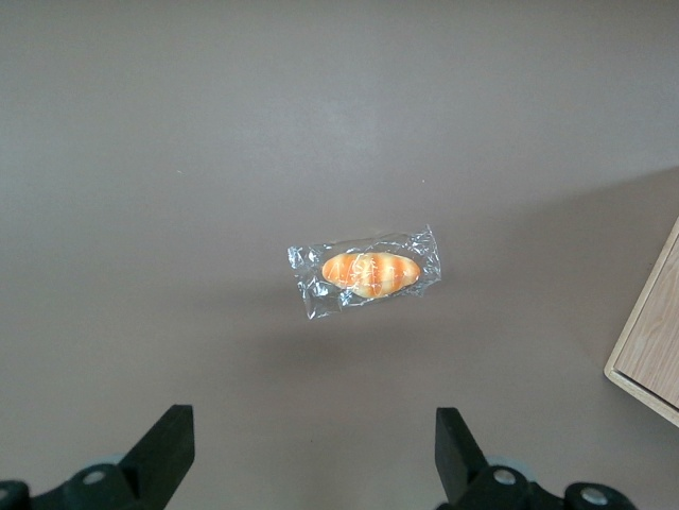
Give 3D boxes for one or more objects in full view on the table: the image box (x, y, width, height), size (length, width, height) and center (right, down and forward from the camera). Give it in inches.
plastic wrapped bread: [289, 226, 151, 93], [7.8, 3.9, 1.3], [1.5, 0.9, 21.9] in

